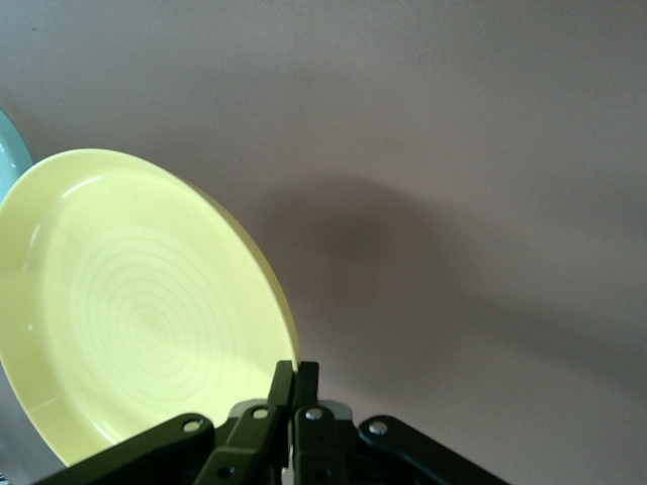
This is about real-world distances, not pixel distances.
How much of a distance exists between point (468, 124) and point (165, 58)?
0.817 ft

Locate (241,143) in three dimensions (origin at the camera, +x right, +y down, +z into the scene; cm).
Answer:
(-7.0, -8.2, 32.0)

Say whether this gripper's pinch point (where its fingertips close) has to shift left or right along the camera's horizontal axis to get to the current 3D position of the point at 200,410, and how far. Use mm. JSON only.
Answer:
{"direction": "left", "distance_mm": 53}

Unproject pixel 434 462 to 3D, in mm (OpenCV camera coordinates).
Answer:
(27, 54, 96)

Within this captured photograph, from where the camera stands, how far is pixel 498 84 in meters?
0.23

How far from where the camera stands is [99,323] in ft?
0.69

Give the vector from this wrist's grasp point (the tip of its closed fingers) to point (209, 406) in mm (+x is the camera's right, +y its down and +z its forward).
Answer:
(-47, 21, 30)

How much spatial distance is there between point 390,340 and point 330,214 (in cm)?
11.6

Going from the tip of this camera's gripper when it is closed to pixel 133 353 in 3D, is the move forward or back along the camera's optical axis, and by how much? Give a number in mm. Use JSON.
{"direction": "forward", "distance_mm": 42}

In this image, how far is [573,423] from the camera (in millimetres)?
287

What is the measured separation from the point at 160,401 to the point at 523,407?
26.1 centimetres

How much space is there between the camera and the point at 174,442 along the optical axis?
4.06 inches

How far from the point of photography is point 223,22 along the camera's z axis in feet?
0.95

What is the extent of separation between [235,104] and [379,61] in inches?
4.75

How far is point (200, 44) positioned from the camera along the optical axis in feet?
1.00

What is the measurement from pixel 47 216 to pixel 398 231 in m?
0.22

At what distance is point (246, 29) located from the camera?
0.28m

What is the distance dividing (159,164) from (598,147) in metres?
0.34

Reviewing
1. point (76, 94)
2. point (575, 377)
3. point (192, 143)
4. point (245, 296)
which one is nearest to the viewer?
point (245, 296)

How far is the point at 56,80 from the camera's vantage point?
38.2 cm

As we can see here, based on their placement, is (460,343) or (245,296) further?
(460,343)

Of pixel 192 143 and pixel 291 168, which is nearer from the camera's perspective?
pixel 291 168

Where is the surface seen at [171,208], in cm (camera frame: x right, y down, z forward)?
(-6.8, -1.6, 17.1)

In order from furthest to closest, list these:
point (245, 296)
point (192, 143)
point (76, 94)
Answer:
1. point (76, 94)
2. point (192, 143)
3. point (245, 296)

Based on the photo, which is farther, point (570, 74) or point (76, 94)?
point (76, 94)

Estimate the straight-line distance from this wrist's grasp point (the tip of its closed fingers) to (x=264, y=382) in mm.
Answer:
21

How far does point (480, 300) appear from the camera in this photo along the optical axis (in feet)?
0.93
